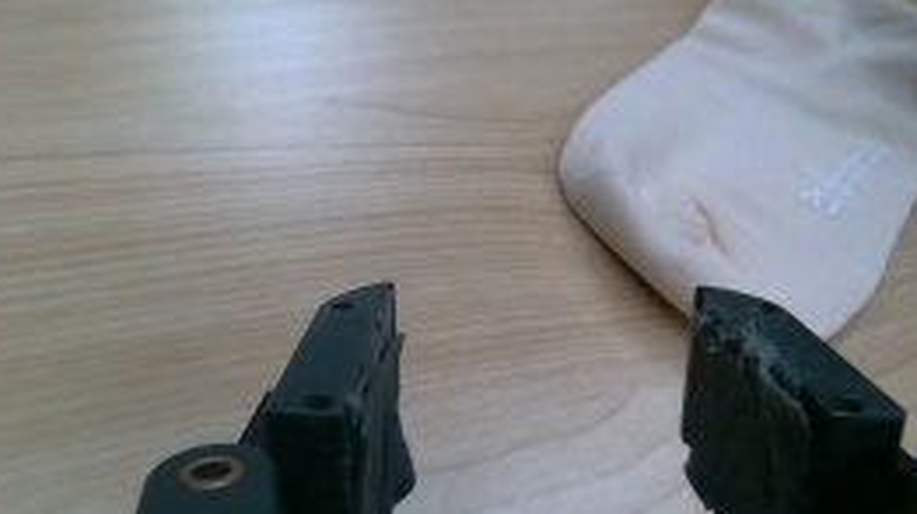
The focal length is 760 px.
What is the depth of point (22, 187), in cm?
15.1
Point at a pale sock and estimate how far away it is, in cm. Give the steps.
Position in the image: (750, 159)
Edge pixels: (666, 54), (902, 223)
Size in the image = √((902 - 666)² + (223 - 54)²) = 290 px
True size ≈ 8.0 cm
Depth = focal length × true size / size in the image = 760 × 8.0 / 290 = 21.0 cm
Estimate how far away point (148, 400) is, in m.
0.131
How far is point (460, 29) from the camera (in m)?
0.212
